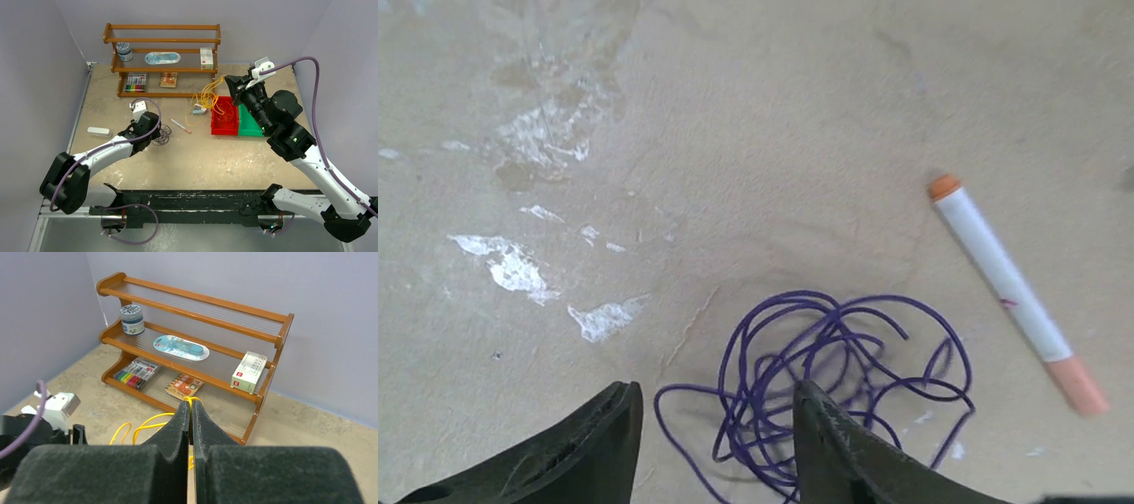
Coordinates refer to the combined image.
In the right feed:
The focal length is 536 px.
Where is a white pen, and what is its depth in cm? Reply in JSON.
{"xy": [1009, 292], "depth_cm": 22.1}
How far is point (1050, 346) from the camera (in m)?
0.22
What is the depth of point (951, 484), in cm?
8.0
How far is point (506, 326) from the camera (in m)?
0.20
